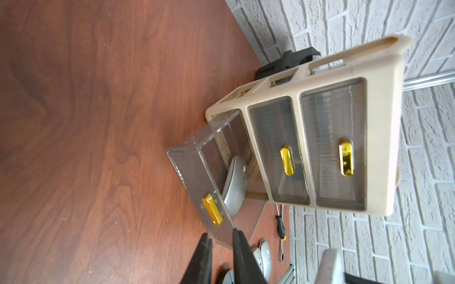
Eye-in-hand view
In 3D, how far are the fingertips from the silver mouse at (235, 187) in cm? Round it. Digits only.
Answer: 20
